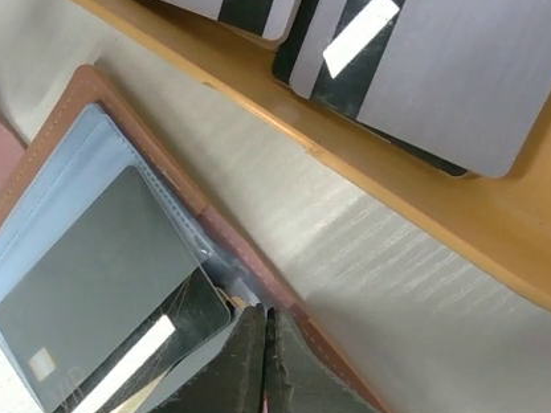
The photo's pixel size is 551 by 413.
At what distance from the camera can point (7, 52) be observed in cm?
19.2

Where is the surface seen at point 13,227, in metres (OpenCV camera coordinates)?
(-0.087, 0.007, 0.190)

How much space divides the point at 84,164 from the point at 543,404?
142 millimetres

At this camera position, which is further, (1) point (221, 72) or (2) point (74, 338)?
(2) point (74, 338)

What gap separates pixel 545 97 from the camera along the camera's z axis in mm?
118

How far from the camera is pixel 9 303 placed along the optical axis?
0.196 meters

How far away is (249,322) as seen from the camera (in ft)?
0.414

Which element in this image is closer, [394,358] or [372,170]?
[372,170]

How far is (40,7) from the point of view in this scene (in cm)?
18.5

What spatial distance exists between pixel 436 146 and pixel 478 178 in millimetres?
14

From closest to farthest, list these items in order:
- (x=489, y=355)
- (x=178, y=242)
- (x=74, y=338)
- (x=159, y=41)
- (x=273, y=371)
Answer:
(x=273, y=371) → (x=159, y=41) → (x=489, y=355) → (x=178, y=242) → (x=74, y=338)

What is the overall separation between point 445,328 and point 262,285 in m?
0.050

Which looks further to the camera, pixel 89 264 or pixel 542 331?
pixel 89 264

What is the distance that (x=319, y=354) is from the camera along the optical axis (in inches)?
5.99

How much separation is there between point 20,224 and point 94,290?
36 mm

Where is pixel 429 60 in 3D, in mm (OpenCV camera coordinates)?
(33, -31, 126)

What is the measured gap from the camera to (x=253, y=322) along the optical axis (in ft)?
0.414

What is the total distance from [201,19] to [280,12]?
0.082 feet

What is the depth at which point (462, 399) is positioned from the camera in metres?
0.143

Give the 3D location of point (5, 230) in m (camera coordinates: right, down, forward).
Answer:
(-0.091, 0.008, 0.192)

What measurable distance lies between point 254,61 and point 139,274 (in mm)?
71

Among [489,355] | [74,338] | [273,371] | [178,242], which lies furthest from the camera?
[74,338]

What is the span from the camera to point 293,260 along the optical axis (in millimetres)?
158
